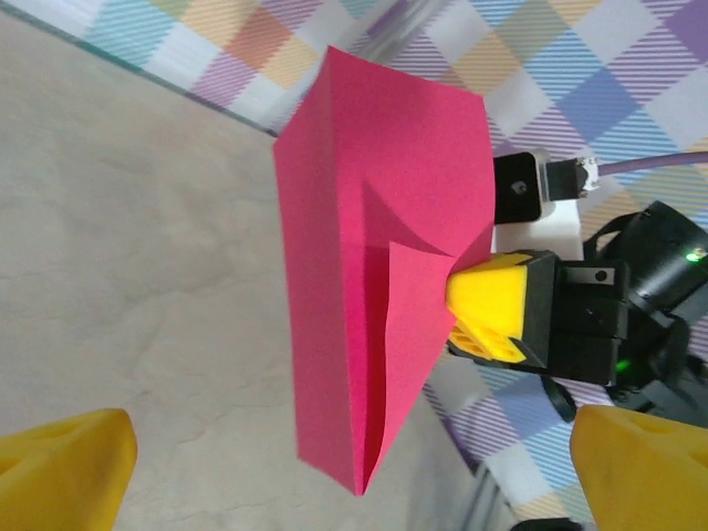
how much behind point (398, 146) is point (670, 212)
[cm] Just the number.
8.1

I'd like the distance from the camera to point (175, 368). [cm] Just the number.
35.5

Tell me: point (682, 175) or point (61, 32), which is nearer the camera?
point (61, 32)

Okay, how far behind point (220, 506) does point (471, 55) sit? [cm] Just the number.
45.9

